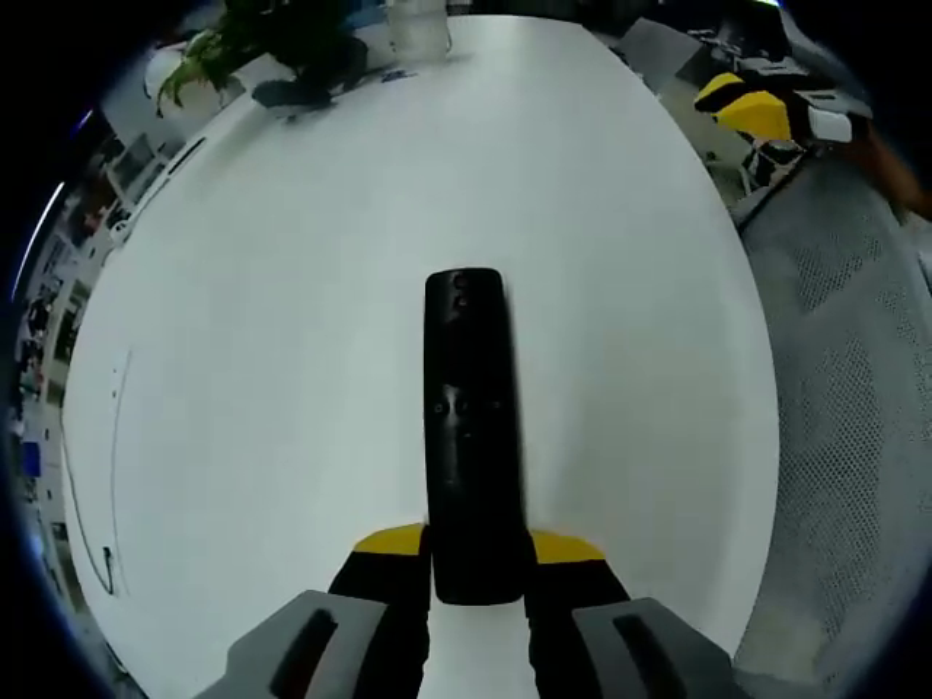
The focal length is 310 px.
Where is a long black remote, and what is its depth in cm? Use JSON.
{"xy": [481, 539], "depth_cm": 10.3}
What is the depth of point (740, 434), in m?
0.131
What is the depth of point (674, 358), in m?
0.146
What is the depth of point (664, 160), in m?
0.197
